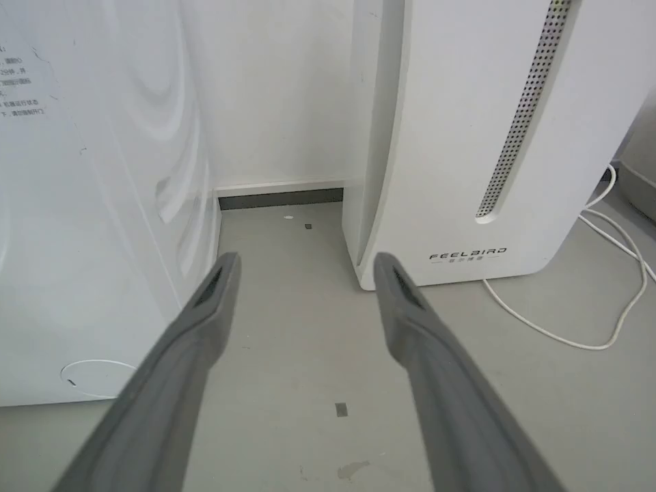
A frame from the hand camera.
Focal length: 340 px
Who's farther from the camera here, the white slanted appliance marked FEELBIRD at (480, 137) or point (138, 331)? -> It's the white slanted appliance marked FEELBIRD at (480, 137).
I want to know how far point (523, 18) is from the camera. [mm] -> Maybe 376 mm.
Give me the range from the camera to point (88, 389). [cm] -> The camera is 44.7 cm from point (88, 389).
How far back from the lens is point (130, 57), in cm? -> It's about 33.6 cm away.
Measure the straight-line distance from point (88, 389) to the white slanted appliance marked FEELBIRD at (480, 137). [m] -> I get 0.645 m.
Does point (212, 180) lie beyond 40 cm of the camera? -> yes
